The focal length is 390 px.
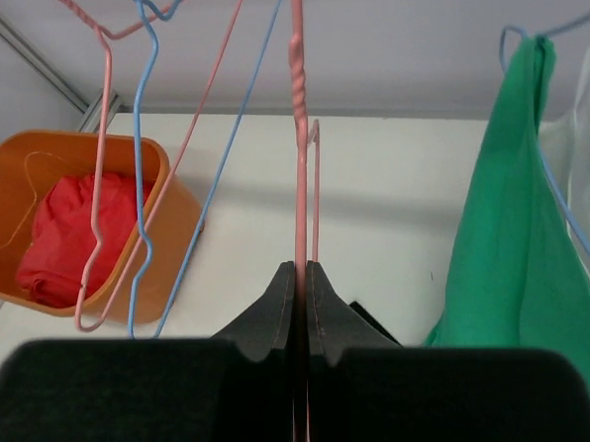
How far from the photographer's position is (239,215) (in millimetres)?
684

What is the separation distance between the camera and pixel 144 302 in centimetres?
56.5

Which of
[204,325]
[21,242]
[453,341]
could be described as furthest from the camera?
[21,242]

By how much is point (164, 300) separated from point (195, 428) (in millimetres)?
624

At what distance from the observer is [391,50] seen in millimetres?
607

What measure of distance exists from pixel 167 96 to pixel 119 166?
0.260 meters

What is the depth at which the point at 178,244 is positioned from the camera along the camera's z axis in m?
0.617

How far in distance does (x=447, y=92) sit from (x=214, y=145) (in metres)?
0.447

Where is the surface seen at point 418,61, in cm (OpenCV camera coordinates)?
(19.6, -25.4, 61.2)

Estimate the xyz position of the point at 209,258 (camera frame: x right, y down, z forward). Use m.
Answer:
(-0.145, 0.064, 0.659)

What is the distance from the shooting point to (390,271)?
1.848 ft

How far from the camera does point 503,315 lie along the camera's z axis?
35.1 cm

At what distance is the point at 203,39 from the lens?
2.261 ft

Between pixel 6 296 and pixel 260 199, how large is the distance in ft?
1.285

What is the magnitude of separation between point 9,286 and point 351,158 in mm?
640

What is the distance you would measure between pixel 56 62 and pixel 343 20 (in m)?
0.663

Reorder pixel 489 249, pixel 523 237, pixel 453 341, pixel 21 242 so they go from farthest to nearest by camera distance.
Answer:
pixel 21 242 → pixel 453 341 → pixel 489 249 → pixel 523 237

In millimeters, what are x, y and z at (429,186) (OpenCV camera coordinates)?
(214, -55, 611)

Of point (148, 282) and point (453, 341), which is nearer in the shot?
point (453, 341)

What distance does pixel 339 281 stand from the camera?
578mm

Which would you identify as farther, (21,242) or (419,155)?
(21,242)

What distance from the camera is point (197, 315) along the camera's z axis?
2.017 feet

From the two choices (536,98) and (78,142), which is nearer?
(536,98)
